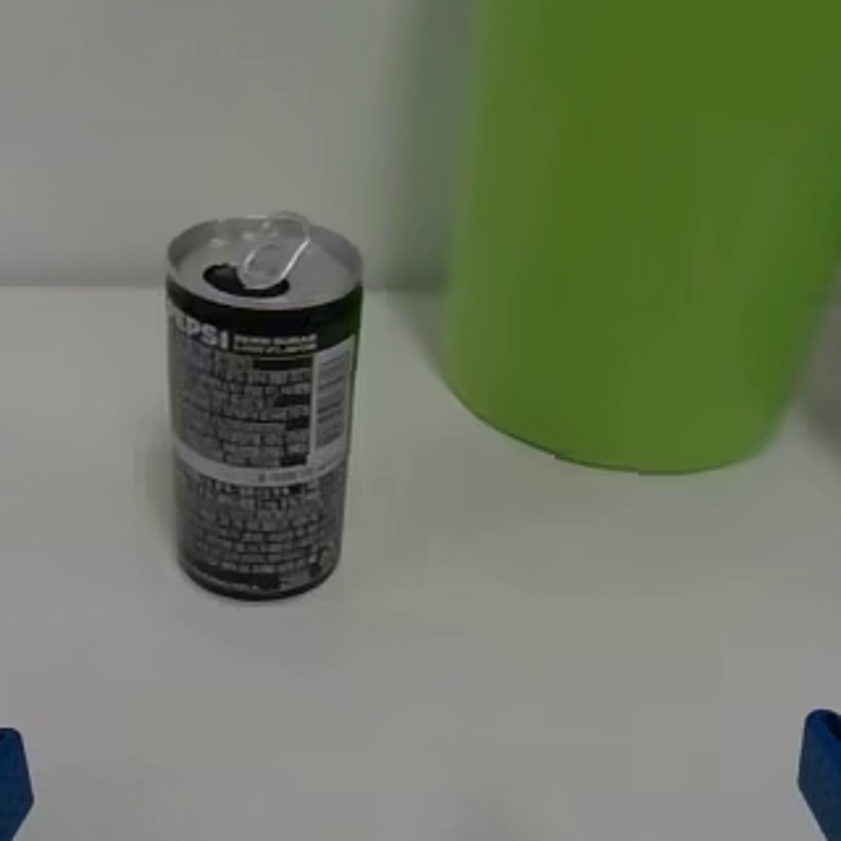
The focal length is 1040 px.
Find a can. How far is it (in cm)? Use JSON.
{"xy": [264, 340], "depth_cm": 26.0}
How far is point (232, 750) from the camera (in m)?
0.265
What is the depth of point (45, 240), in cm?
46.0
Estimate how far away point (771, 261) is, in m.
0.347
